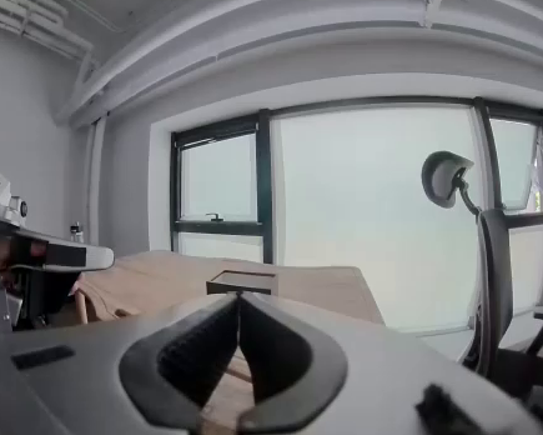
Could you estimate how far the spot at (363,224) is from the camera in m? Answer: approx. 1.28 metres
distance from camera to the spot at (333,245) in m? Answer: approx. 1.34 metres
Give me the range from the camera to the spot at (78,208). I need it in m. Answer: approx. 1.39 metres
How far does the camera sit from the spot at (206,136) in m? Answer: approx. 1.49 metres
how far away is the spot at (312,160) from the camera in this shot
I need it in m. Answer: approx. 1.34 metres
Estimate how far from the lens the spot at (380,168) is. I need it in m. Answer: approx. 1.22 metres
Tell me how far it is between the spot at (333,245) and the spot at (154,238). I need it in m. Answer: approx. 1.43 metres
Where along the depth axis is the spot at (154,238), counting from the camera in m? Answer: approx. 1.40 metres
